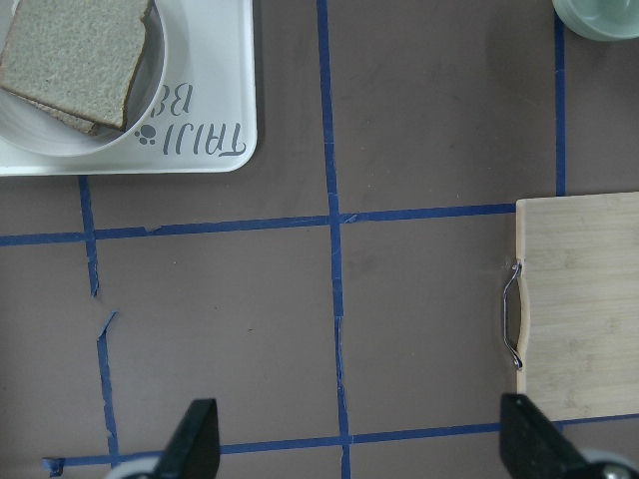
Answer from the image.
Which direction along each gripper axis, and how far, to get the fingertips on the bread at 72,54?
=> left by 228 millimeters, up by 190 millimeters, forward by 261 millimeters
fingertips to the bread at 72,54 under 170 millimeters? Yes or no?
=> no
